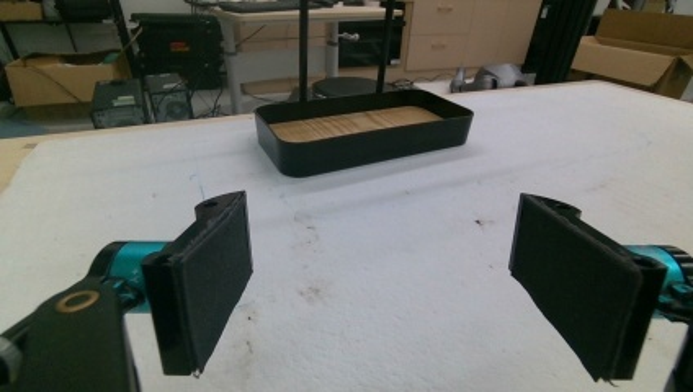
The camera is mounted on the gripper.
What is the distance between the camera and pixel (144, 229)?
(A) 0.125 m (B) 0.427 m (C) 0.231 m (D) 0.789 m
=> (C)
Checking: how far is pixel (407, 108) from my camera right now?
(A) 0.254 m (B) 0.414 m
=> (B)
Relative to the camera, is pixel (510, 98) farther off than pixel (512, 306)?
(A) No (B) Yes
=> (B)
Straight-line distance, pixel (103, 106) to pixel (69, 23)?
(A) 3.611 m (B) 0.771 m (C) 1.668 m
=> (C)
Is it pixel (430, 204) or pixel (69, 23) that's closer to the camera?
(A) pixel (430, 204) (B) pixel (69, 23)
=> (A)
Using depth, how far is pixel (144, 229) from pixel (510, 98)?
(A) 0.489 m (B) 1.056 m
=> (A)
